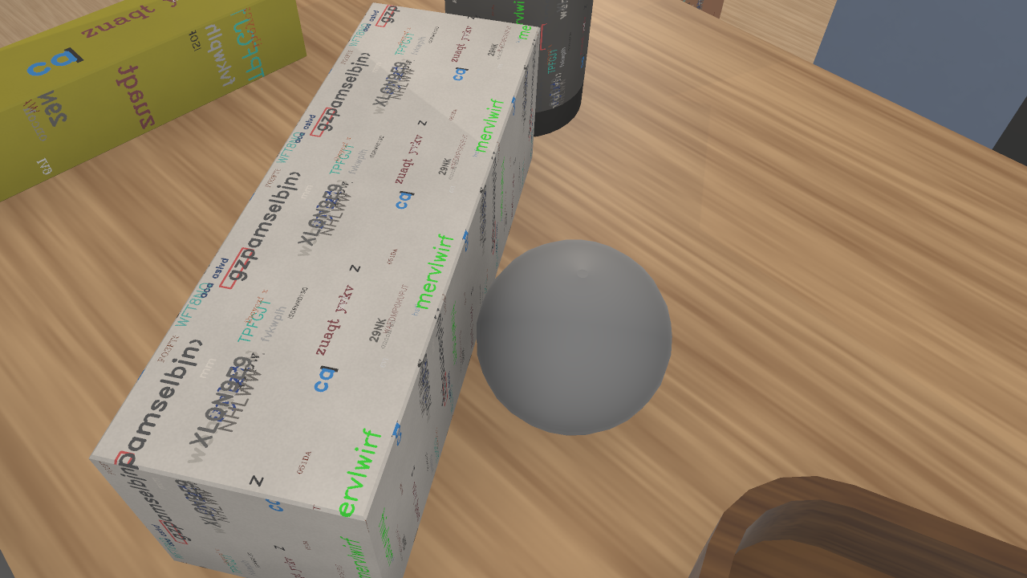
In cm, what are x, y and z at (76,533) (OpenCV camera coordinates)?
(-14.2, 7.9, 25.4)

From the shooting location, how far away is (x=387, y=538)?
0.214 meters

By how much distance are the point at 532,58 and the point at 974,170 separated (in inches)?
9.01

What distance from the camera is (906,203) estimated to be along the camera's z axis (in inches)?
14.33

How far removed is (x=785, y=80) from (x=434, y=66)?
216 mm

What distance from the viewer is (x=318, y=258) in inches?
9.36

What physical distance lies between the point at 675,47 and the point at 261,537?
1.127ft

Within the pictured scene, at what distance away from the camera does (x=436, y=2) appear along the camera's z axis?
46.1cm

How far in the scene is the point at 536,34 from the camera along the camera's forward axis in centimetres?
31.8

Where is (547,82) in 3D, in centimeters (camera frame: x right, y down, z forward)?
(1.6, -9.6, 36.3)

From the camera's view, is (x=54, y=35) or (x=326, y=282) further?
(x=54, y=35)

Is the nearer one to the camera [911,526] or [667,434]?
[911,526]

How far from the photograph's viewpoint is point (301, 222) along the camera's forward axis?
24.7cm

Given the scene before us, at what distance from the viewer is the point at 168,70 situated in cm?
36.9

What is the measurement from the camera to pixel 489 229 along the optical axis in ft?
0.950

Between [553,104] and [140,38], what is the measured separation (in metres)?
0.193

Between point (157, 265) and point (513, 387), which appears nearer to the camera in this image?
point (513, 387)
